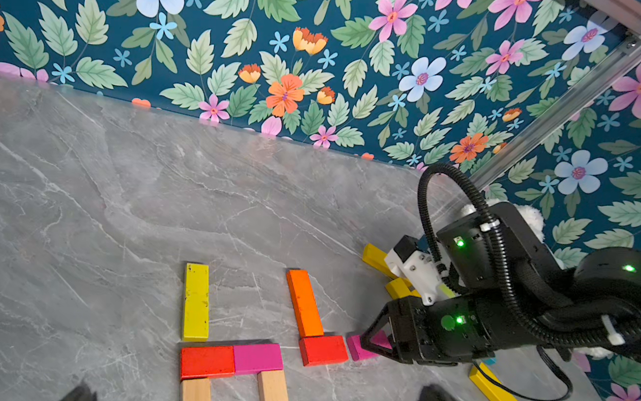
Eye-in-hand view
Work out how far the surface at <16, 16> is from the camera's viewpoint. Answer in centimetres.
41.3 centimetres

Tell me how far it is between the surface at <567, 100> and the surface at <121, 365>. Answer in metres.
0.923 metres

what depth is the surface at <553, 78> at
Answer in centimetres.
75.3 centimetres

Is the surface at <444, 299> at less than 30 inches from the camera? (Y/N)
Y

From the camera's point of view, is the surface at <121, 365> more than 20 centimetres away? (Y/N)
Y

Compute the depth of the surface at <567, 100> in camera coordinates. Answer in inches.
31.1 inches

